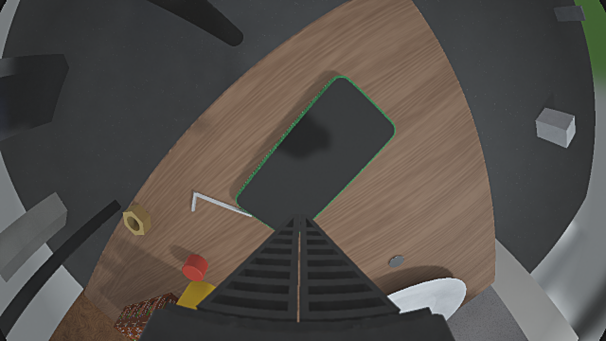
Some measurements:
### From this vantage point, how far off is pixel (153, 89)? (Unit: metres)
roughly 0.943 metres

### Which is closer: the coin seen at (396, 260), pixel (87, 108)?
the coin seen at (396, 260)

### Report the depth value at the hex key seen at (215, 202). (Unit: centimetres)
roughly 19.1 centimetres

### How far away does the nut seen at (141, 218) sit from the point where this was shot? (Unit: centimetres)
roughly 18.7 centimetres

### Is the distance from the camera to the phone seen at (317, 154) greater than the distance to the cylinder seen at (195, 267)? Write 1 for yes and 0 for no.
0

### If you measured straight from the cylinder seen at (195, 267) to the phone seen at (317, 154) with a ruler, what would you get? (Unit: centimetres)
roughly 18.4 centimetres

